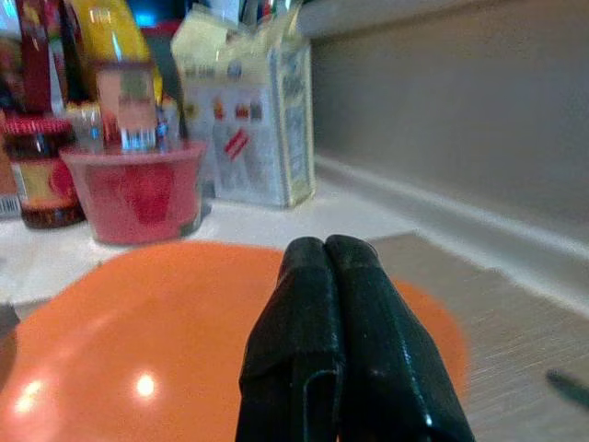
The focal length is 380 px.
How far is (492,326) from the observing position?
0.747 feet

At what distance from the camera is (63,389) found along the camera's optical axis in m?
0.166

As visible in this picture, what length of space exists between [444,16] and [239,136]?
23.3 centimetres

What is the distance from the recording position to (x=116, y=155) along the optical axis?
1.031 ft

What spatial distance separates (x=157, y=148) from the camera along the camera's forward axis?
0.346 metres

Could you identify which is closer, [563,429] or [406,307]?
[406,307]

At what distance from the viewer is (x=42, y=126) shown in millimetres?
361

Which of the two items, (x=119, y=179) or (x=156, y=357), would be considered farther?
(x=119, y=179)

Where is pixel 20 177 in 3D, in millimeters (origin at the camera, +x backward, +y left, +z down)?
(-364, 274, -42)

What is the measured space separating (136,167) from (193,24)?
0.225 metres

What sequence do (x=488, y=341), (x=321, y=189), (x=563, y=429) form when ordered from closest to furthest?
(x=563, y=429)
(x=488, y=341)
(x=321, y=189)

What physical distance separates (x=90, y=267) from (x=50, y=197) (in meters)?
0.117

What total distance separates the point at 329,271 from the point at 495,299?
0.224 m

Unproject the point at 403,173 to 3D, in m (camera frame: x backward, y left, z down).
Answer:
(-0.416, -0.116, -0.052)

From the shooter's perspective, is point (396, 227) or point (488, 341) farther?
point (396, 227)

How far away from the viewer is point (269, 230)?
39.0 cm

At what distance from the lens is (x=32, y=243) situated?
1.165 feet

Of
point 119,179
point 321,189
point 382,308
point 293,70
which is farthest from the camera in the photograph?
point 321,189

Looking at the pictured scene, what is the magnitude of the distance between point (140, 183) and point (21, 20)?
21.1 centimetres

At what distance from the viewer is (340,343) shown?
0.061m

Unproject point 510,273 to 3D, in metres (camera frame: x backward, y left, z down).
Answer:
(-0.288, -0.164, 0.041)

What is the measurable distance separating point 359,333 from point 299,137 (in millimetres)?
396

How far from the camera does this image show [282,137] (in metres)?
0.414
